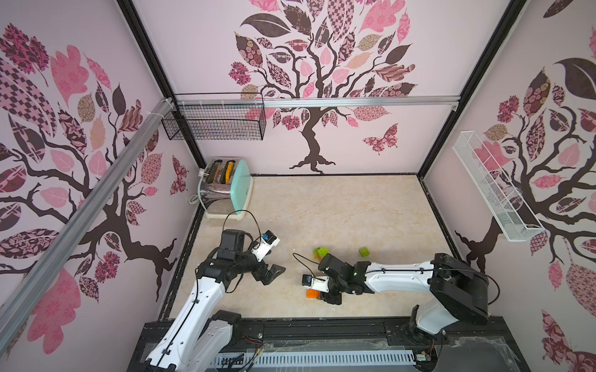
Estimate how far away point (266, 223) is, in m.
1.05
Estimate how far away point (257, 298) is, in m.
0.84
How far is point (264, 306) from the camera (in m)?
0.82
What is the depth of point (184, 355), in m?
0.42
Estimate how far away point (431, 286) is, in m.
0.45
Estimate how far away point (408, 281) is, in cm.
50.8
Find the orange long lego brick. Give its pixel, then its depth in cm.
(311, 293), 83.2 cm
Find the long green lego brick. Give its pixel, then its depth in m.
(320, 253), 0.820 m
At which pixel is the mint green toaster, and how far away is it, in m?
(225, 186), 0.951 m
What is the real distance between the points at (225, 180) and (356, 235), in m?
0.62
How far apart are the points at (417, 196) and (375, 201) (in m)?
0.23
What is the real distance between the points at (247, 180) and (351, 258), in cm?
64.1
